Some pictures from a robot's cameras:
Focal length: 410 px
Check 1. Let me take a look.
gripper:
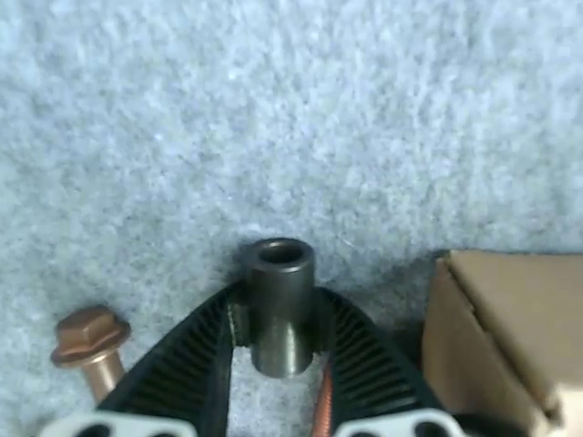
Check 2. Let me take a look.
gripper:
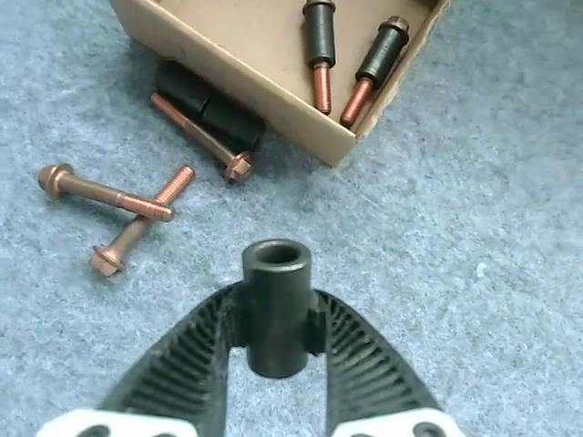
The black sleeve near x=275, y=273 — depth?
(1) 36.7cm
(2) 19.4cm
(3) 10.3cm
3
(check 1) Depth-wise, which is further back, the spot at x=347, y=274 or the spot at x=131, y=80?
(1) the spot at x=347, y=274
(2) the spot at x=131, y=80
1
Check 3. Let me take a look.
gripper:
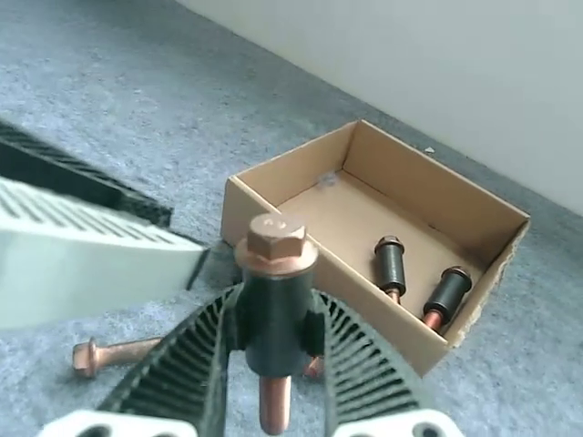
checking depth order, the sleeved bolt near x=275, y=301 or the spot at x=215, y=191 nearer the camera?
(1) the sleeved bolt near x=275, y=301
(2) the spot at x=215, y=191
1
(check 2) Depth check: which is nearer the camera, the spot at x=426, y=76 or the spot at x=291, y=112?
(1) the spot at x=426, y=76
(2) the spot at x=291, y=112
2
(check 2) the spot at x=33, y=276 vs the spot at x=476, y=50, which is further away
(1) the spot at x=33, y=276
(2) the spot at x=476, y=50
2
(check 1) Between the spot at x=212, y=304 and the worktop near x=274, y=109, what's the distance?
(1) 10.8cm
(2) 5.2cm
2
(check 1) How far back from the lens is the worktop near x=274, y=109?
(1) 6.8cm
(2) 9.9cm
2
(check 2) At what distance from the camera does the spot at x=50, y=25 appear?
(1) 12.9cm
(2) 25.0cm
2
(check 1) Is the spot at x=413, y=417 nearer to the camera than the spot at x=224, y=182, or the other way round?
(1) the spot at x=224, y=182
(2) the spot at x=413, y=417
2
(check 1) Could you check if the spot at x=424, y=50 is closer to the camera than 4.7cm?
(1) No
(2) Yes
1
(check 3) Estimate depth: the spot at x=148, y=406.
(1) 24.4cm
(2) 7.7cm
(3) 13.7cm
2
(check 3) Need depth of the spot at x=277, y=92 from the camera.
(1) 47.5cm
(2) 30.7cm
1
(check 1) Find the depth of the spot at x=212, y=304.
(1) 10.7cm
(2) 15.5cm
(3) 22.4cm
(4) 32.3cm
1
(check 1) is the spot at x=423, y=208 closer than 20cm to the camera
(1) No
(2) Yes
2
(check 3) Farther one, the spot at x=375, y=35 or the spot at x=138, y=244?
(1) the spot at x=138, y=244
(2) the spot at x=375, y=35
2
